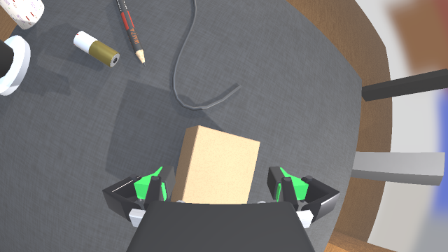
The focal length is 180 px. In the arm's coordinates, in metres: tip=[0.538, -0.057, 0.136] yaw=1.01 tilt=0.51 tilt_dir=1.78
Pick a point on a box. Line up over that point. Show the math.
Box: at (214, 167)
Where the gripper would land: (203, 166)
Offset right in the image ≈ 0.010 m
Offset up in the image ≈ -0.002 m
Image right, in the arm's axes = (cos(yaw), sin(yaw)) = (cos(1.01), sin(1.01)) = (0.532, 0.847)
Image up, in the arm's axes = (-sin(yaw), cos(yaw)) = (-0.847, 0.532)
Move = offset right · image right + offset up · image up = 0.010 · (0.532, 0.847) + (-0.002) · (-0.847, 0.532) = (0.007, 0.007) m
Goal = tip + move = (0.538, -0.057) + (0.007, 0.007) = (0.545, -0.050) m
Length of the move = √(0.007² + 0.007²) = 0.010 m
Lined up before the move (within 0.02 m)? 0.010 < 0.02, so yes
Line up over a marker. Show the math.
Marker: at (131, 30)
Where the gripper would land: (203, 166)
Offset right in the image ≈ -0.089 m
Offset up in the image ≈ 0.162 m
Image right, in the arm's axes = (cos(yaw), sin(yaw)) = (cos(1.01), sin(1.01)) = (0.532, 0.847)
Image up, in the arm's axes = (-sin(yaw), cos(yaw)) = (-0.847, 0.532)
Move = offset right · image right + offset up · image up = -0.089 · (0.532, 0.847) + 0.162 · (-0.847, 0.532) = (-0.185, 0.011) m
Goal = tip + move = (0.538, -0.057) + (-0.185, 0.011) = (0.353, -0.046) m
Length of the move = √((-0.185)² + 0.011²) = 0.185 m
Lined up before the move (within 0.02 m)? 0.185 ≥ 0.02, so no
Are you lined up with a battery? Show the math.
Battery: at (96, 49)
Where the gripper would land: (203, 166)
Offset right in the image ≈ -0.127 m
Offset up in the image ≈ 0.128 m
Image right, in the arm's axes = (cos(yaw), sin(yaw)) = (cos(1.01), sin(1.01)) = (0.532, 0.847)
Image up, in the arm's axes = (-sin(yaw), cos(yaw)) = (-0.847, 0.532)
Move = offset right · image right + offset up · image up = -0.127 · (0.532, 0.847) + 0.128 · (-0.847, 0.532) = (-0.176, -0.039) m
Goal = tip + move = (0.538, -0.057) + (-0.176, -0.039) = (0.362, -0.096) m
Length of the move = √((-0.176)² + (-0.039)²) = 0.180 m
Lined up (within 0.02 m)? 0.180 ≥ 0.02, so no
